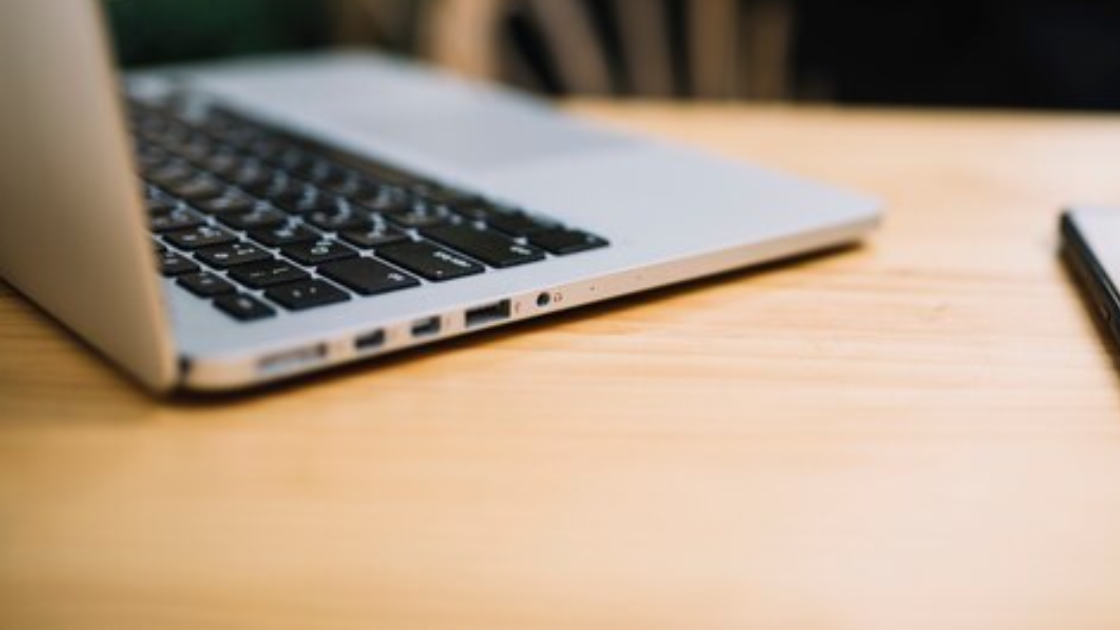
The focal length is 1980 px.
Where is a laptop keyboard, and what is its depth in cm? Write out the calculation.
Position in the image: (310, 215)
Opposite edges: (143, 186), (605, 243)
Size in the image = sqrt((605 - 143)^2 + (243 - 186)^2) = 466 px
Physical size ≈ 13.9 cm
Distance = focal length * physical size / size in the image = 1980 * 13.9 / 466 = 59.1 cm
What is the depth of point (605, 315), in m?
0.575
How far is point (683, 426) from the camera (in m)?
0.524
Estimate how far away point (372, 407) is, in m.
0.526
